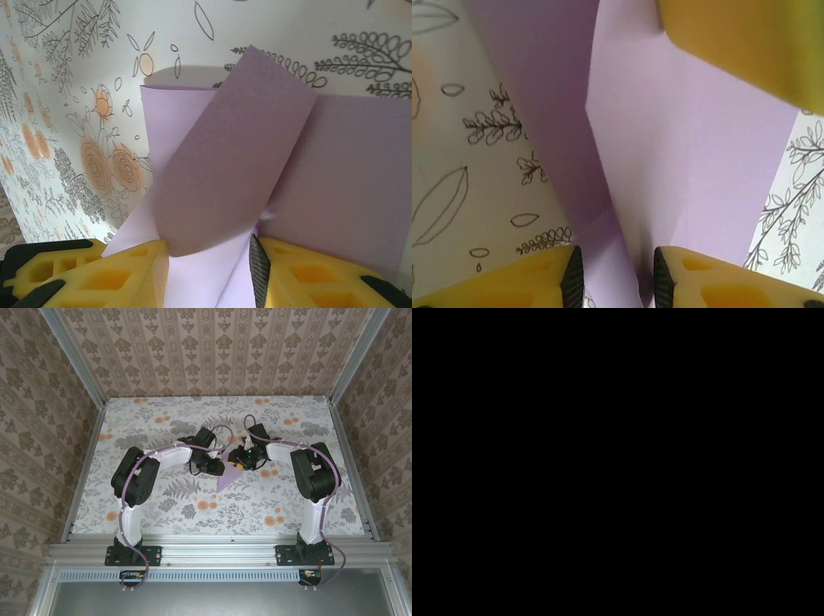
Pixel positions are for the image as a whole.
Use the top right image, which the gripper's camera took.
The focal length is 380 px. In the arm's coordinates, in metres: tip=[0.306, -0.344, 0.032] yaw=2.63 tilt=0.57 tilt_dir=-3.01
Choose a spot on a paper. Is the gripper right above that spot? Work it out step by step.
Paper: pixel (686, 133)
Going straight down, the gripper lands at: (593, 240)
Gap right in the picture ≈ 0.030 m
Gap up in the picture ≈ 0.027 m
Picture right, in the arm's axes = (cos(yaw), sin(yaw)) = (cos(2.63), sin(2.63)) = (-0.872, 0.490)
Picture up, in the arm's axes = (-sin(yaw), cos(yaw)) = (-0.490, -0.872)
Move = gap right * picture right + gap up * picture up = 0.030 * (-0.872, 0.490) + 0.027 * (-0.490, -0.872) = (-0.039, -0.009) m
New position = tip + move = (0.306, -0.344) + (-0.039, -0.009) = (0.267, -0.353) m
Distance to move = sqrt((-0.039)^2 + (-0.009)^2) = 0.040 m
Lined up (within 0.02 m)? 0.040 >= 0.02, so no
